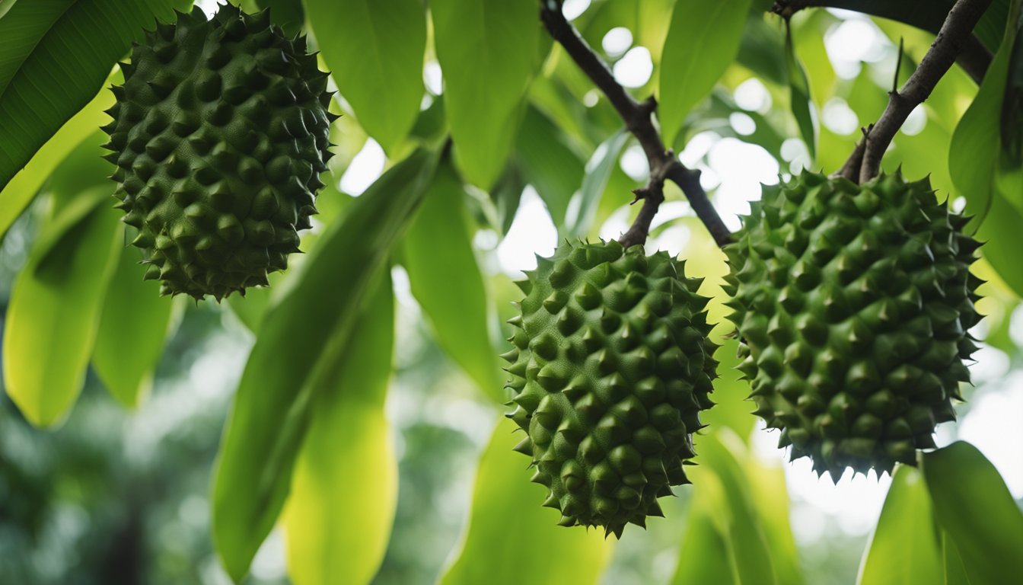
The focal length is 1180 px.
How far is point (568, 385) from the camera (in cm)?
73.9
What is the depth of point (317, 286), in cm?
104.2
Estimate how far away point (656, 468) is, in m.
0.73
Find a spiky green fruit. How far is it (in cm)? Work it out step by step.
Pixel: (854, 317)
Opposite edges: (842, 178), (864, 471)
Size in the image = sqrt((864 - 842)**2 + (471 - 178)**2) = 294 px
Physical size ~ 17.5 cm
Depth = focal length * physical size / size in the image = 1180 * 17.5 / 294 = 70.2 cm
